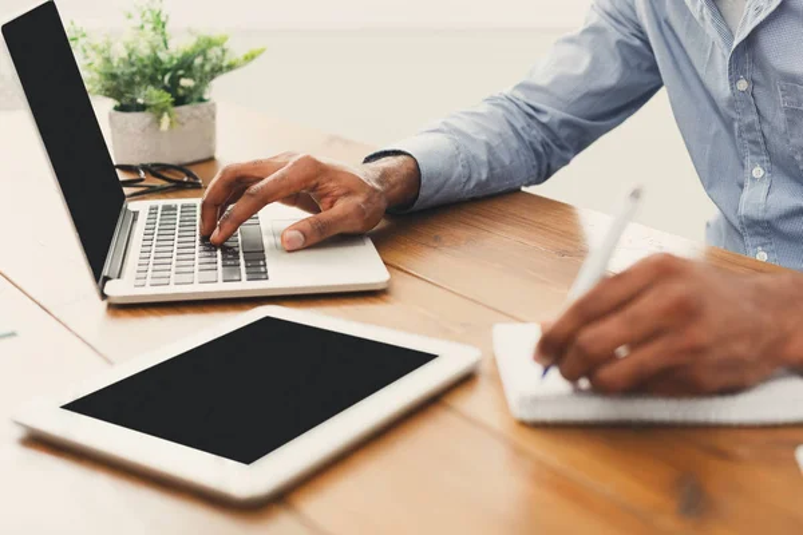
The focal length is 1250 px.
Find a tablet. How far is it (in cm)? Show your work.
Location: (252, 399)
Endpoints: (35, 435), (477, 363)
Size in the image = √((477 − 35)² + (435 − 363)²) = 448 px
Real size ≈ 27.4 cm
Depth = focal length × real size / size in the image = 1250 × 27.4 / 448 = 76.5 cm
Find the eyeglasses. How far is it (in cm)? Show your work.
Location: (159, 174)
Endpoints: (121, 179), (202, 182)
Size in the image = √((202 − 121)² + (182 − 179)²) = 81 px
Real size ≈ 7.8 cm
Depth = focal length × real size / size in the image = 1250 × 7.8 / 81 = 120.4 cm
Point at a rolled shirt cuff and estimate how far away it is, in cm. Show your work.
Location: (431, 169)
Endpoints: (404, 139), (461, 199)
Size in the image = √((461 − 404)² + (199 − 139)²) = 83 px
Real size ≈ 7.2 cm
Depth = focal length × real size / size in the image = 1250 × 7.2 / 83 = 108.4 cm
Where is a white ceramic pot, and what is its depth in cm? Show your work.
Location: (166, 142)
Endpoints: (111, 141), (216, 131)
Size in the image = √((216 − 111)² + (141 − 131)²) = 105 px
Real size ≈ 10.2 cm
Depth = focal length × real size / size in the image = 1250 × 10.2 / 105 = 121.4 cm
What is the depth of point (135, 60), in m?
1.191
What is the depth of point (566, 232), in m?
1.039
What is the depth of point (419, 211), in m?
1.099
